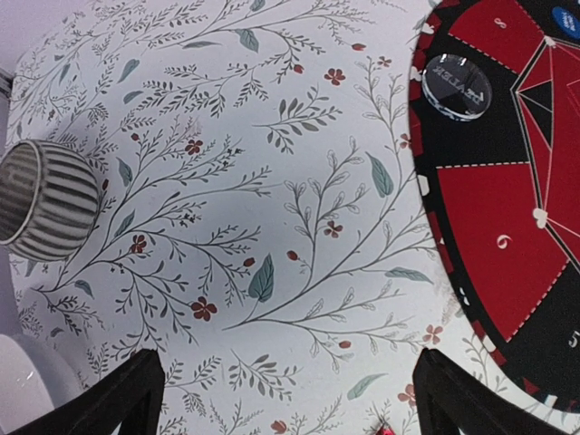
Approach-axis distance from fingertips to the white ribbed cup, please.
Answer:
9.9 centimeters
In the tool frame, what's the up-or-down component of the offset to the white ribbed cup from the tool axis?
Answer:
2.5 centimeters up
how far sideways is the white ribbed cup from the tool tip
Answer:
16.8 centimeters to the left
